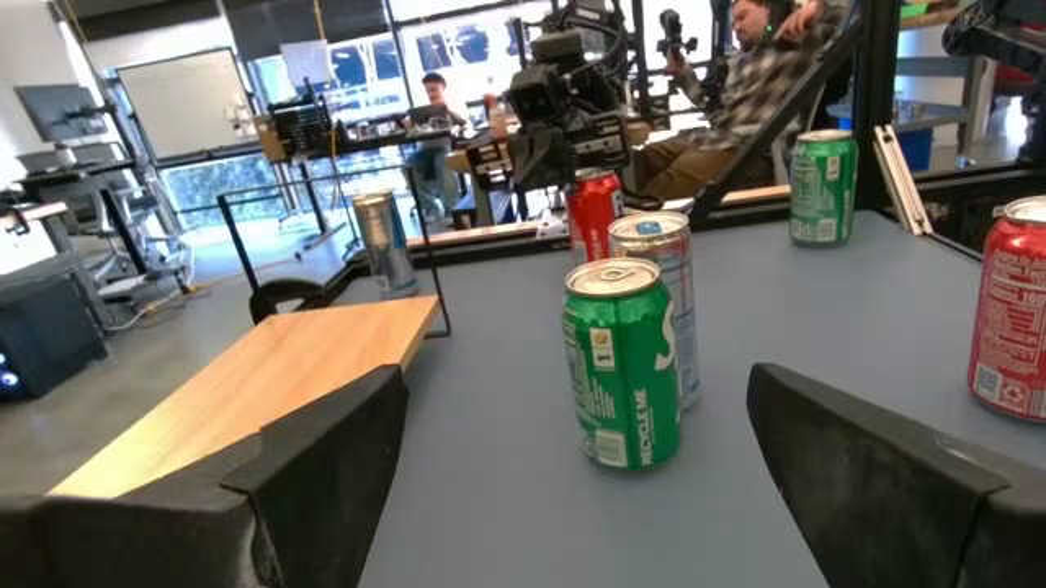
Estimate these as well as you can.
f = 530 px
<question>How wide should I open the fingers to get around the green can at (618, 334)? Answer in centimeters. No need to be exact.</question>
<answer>6 cm.</answer>
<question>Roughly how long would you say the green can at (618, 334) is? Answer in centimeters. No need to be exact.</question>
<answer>13 cm.</answer>
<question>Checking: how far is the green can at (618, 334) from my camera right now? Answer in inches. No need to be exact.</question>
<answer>11 in.</answer>
